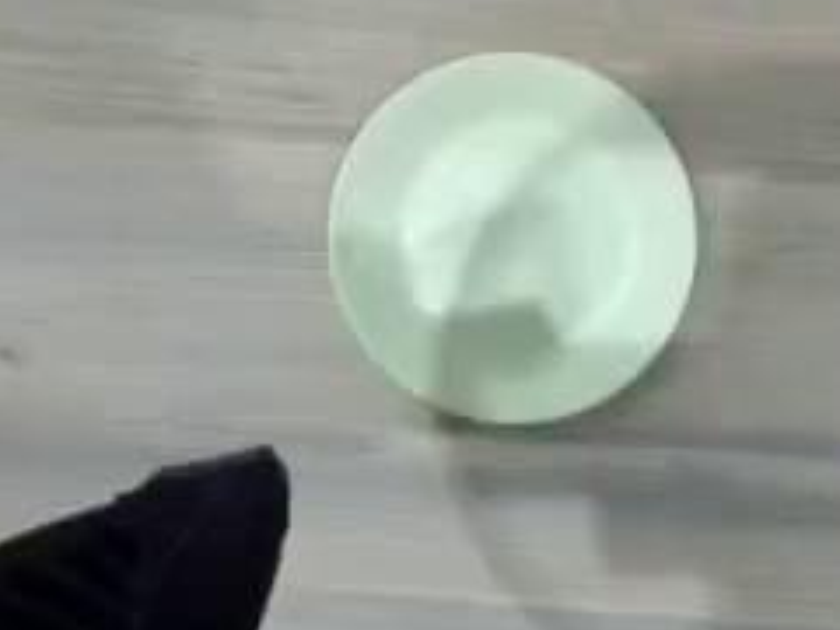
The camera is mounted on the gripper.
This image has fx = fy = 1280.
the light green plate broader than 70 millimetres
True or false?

true

